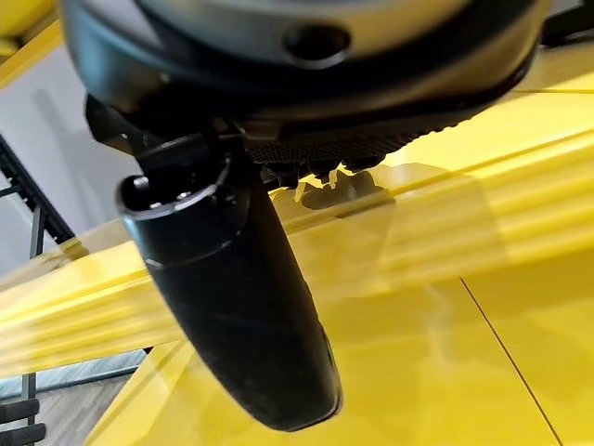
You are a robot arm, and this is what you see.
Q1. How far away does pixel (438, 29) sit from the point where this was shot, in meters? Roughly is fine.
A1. Pixel (438, 29) appears at a camera distance of 0.05 m.

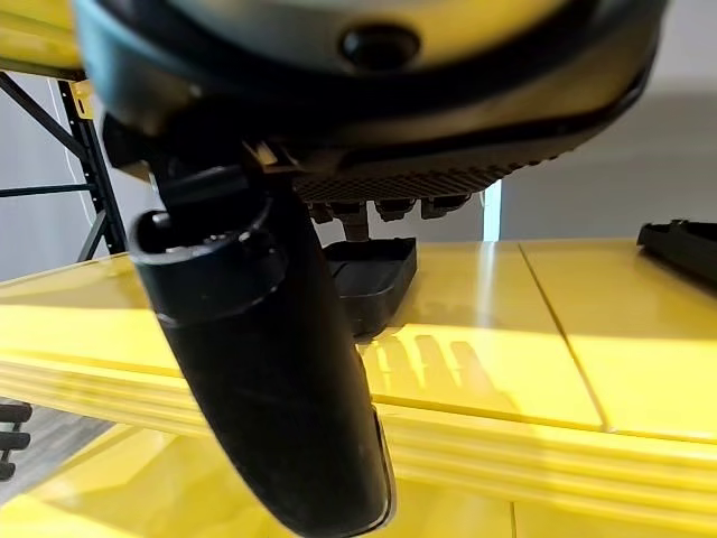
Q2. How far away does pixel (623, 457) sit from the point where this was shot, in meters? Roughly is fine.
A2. Pixel (623, 457) appears at a camera distance of 0.15 m.

